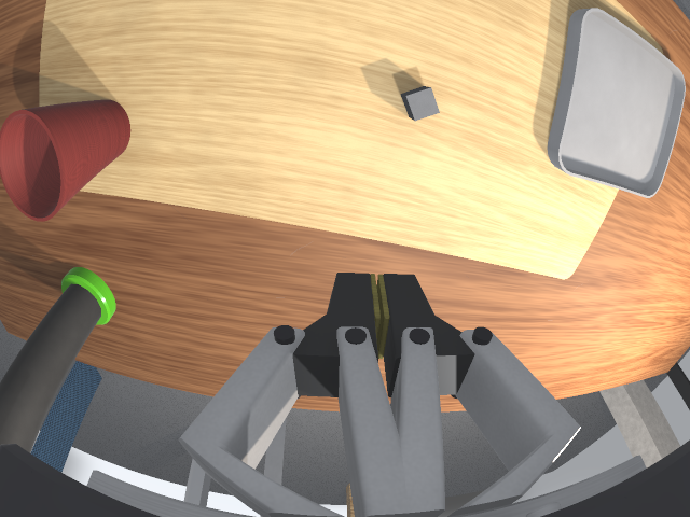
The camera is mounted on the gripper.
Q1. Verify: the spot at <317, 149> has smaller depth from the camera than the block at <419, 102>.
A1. No

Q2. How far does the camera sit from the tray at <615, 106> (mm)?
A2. The camera sees the tray at <615, 106> at a depth of 219 millimeters.

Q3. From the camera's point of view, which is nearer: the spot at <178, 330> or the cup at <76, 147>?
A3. In the comparison between the spot at <178, 330> and the cup at <76, 147>, the closer to the camera is the cup at <76, 147>.

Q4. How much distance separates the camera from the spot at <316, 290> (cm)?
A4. From the lens, the spot at <316, 290> is about 34.1 centimeters away.

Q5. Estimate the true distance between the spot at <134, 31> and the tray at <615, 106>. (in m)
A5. The tray at <615, 106> lies at a distance from the spot at <134, 31> of about 0.477 meters.

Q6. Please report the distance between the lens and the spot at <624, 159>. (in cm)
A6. Relative to the camera, the spot at <624, 159> sits at a depth of 25.2 centimeters.

